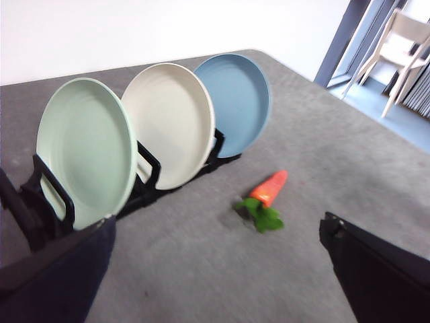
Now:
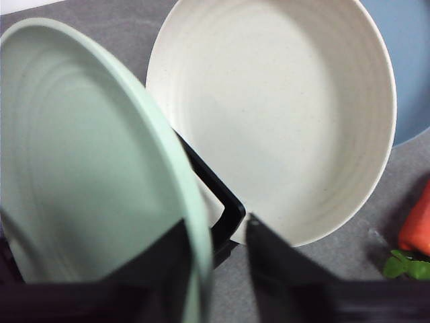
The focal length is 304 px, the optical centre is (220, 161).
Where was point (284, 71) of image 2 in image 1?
[180, 107]
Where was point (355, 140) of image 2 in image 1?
[204, 132]
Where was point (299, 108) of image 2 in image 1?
[186, 122]
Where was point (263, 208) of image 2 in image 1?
[172, 170]
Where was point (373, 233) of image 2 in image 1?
[238, 198]
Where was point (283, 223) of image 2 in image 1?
[180, 174]
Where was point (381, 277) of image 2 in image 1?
[238, 216]
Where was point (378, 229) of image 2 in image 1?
[241, 195]
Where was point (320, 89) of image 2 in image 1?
[193, 113]
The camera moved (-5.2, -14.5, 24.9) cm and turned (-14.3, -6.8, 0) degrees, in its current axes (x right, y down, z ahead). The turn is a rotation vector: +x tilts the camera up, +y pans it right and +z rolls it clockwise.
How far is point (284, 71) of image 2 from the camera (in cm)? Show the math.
In image 1: (180, 107)
Lens distortion: small
Corrected for the turn = (180, 107) rotated by (14.3, 6.8, 0) degrees = (215, 24)
Disparity in x = 215 - 284 = -69 px
Pixels from centre = 215 - 220 = -5 px
Depth = (focal length * move right - pixels from centre * move ahead) / disparity = (304 * (-5.2) - (-5) * 24.9) / (-69) = (-1580.8 - (-124.5)) / (-69) = -1456.3 / (-69) = 21.1 cm
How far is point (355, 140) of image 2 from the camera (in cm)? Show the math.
In image 1: (204, 132)
Lens distortion: small
Corrected for the turn = (204, 132) rotated by (14.3, 6.8, 0) degrees = (240, 52)
Disparity in x = 240 - 355 = -115 px
Pixels from centre = 240 - 220 = 20 px
Depth = (focal length * move right - pixels from centre * move ahead) / disparity = (304 * (-5.2) - 20 * 24.9) / (-115) = (-1580.8 - 498) / (-115) = -2078.8 / (-115) = 18.1 cm
